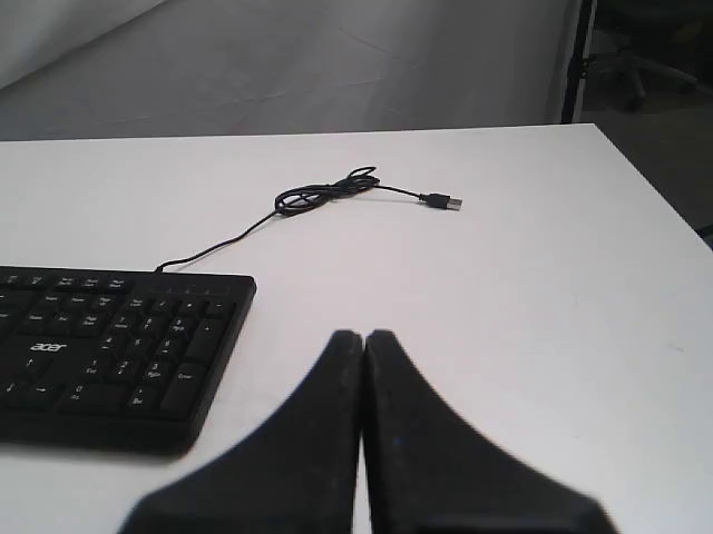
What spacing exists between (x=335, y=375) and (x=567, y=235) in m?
0.429

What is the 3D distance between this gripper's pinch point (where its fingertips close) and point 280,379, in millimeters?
240

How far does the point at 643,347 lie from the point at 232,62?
3.010 ft

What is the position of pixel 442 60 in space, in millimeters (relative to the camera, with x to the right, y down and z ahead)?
(169, -358, 1070)

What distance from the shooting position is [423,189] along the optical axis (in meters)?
0.554

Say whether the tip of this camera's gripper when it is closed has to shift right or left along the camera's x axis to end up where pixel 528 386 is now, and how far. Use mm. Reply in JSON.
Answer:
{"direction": "right", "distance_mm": 105}

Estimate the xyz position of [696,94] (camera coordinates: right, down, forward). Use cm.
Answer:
(159.5, -70.7, 259.3)

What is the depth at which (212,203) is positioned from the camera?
54.2 centimetres

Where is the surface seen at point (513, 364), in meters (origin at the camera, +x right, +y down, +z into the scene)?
(0.101, 0.077, 0.354)

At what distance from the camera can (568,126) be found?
2.230ft

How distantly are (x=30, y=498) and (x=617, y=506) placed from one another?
0.976ft

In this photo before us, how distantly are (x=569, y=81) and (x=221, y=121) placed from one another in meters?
0.683

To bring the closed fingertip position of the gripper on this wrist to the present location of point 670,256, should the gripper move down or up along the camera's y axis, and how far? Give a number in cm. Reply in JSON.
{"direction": "up", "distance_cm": 2.4}

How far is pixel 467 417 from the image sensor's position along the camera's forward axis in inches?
12.64

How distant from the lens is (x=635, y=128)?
2.298 meters

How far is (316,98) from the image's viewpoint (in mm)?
1103

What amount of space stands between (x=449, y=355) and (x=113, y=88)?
965 millimetres

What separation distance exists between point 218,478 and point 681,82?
10.199 feet

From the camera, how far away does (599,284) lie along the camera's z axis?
0.420 m

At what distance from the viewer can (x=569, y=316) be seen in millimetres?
391

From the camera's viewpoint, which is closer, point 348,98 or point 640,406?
point 640,406

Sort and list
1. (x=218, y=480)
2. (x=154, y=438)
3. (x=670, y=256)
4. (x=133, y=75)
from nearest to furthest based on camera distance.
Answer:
(x=218, y=480), (x=154, y=438), (x=670, y=256), (x=133, y=75)

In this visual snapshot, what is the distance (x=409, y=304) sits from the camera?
1.332ft

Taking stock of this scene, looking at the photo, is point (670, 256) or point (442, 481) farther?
point (670, 256)

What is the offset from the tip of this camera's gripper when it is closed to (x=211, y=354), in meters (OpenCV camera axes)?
(-0.089, 0.033, 0.214)

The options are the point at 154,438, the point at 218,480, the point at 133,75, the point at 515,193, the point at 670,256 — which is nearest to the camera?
the point at 218,480

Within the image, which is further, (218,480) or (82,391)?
(82,391)
